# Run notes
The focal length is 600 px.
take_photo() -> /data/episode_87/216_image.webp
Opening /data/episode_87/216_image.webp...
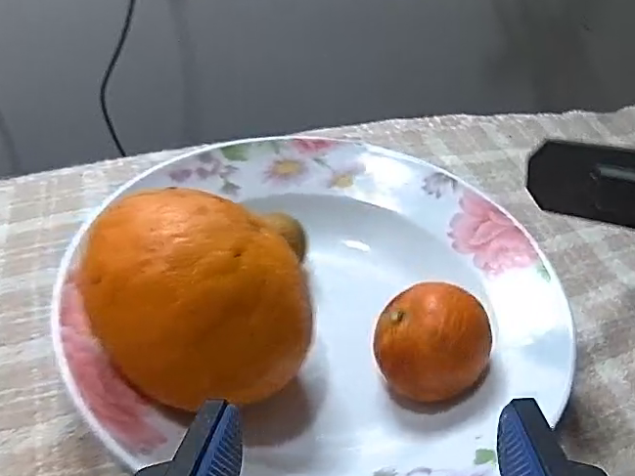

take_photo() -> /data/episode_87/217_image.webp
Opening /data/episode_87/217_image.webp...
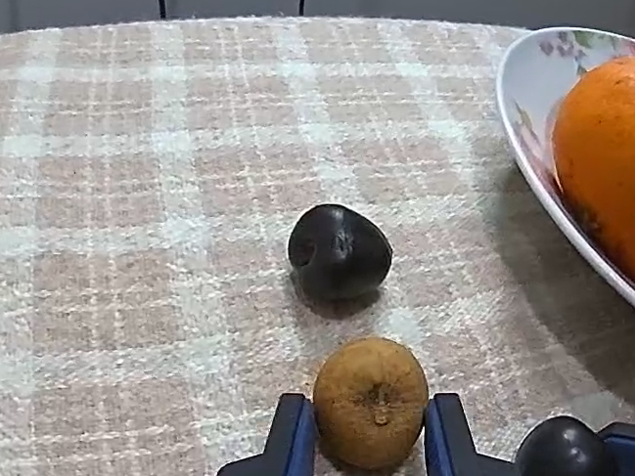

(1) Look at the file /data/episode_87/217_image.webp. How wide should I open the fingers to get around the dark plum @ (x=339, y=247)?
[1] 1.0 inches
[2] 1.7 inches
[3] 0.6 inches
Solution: 1
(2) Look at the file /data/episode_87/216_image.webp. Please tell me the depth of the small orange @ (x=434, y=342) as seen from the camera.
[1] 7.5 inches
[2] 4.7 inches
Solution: 1
